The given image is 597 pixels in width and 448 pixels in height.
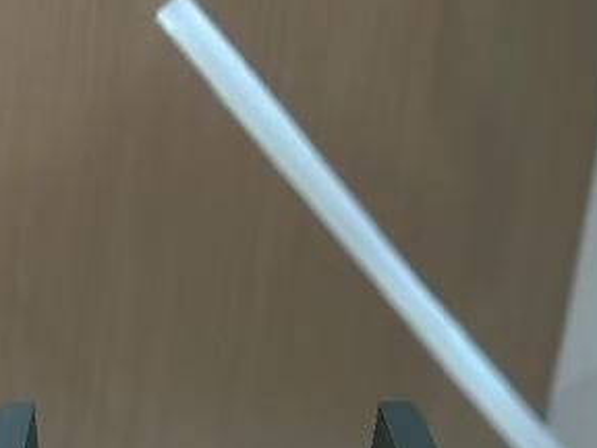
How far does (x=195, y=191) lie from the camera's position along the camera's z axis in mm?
478

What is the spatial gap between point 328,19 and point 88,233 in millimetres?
215

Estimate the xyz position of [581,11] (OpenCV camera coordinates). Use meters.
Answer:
(0.246, -0.187, 0.772)

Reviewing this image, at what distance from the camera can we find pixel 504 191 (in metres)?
0.734

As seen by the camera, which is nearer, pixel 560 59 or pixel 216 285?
pixel 216 285

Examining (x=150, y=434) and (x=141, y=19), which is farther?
(x=150, y=434)

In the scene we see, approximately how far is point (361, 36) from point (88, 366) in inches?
11.13

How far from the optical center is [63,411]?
1.429 feet

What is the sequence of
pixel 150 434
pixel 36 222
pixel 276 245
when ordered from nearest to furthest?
pixel 36 222 < pixel 150 434 < pixel 276 245

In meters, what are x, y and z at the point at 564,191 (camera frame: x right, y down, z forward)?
(0.246, -0.029, 0.811)

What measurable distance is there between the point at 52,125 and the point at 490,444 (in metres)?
0.563

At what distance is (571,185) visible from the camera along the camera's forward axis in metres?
0.819

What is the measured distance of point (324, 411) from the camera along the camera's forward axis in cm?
60.7

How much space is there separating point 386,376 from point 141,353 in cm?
25.0

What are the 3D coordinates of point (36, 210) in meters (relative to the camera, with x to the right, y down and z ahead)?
(-0.133, -0.007, 0.402)

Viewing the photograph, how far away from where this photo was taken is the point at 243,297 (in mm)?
523

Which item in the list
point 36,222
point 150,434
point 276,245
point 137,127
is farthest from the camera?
point 276,245

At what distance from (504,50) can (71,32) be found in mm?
404

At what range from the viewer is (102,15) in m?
0.410

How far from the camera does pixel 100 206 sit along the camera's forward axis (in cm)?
43.0

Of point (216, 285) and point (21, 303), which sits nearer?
point (21, 303)

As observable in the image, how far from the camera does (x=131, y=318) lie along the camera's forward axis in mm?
460
